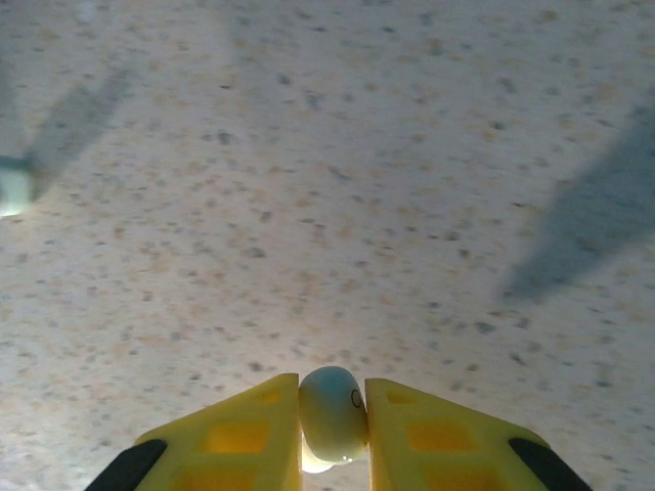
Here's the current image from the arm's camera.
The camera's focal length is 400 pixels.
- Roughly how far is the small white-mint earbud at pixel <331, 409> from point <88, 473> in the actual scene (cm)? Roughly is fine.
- roughly 12 cm
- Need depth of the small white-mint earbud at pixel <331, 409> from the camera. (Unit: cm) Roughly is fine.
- roughly 9 cm
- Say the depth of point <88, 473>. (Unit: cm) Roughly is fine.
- roughly 15 cm
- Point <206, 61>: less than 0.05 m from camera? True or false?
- false
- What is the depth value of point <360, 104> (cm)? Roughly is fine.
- roughly 12 cm
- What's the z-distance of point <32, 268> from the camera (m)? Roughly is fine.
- roughly 0.15 m
